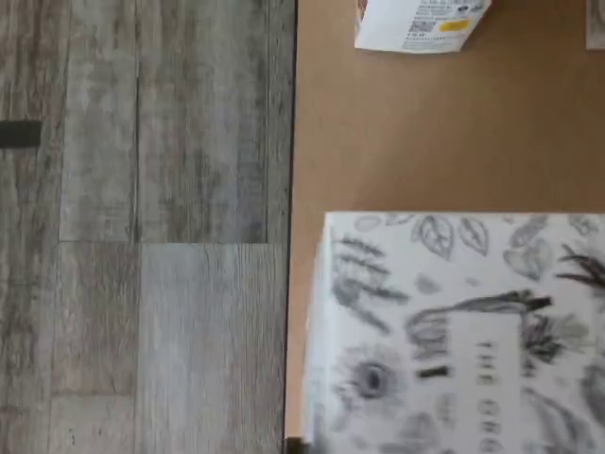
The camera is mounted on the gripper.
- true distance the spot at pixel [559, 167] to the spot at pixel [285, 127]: 17 centimeters
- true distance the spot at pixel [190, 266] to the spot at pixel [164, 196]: 5 centimeters
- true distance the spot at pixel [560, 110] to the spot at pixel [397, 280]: 24 centimeters
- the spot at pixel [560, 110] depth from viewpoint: 31 centimeters
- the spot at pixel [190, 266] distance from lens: 38 centimeters
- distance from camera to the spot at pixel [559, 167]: 31 centimeters
